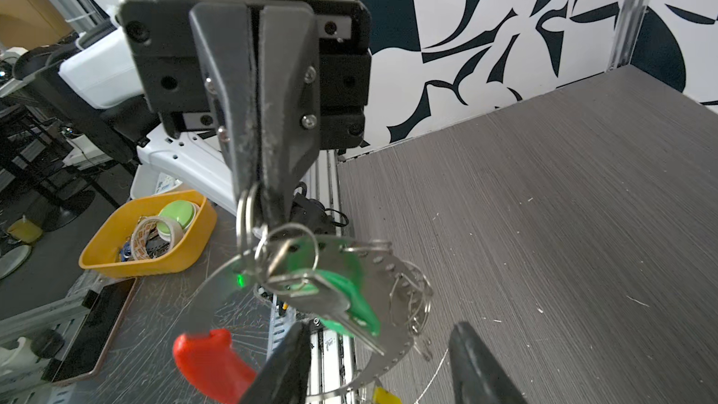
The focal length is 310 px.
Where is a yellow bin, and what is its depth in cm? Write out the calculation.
Location: (99, 258)
Opposite edges: (90, 240), (213, 228)
Span in pixels = √((213 - 90)² + (240 - 228)²) = 124 px
True span ≈ 25.6 cm
Depth = focal length · true span / span in pixels = 310 · 25.6 / 124 = 64.0 cm
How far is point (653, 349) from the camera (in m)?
0.36
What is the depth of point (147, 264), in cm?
56.9
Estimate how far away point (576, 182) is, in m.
0.53
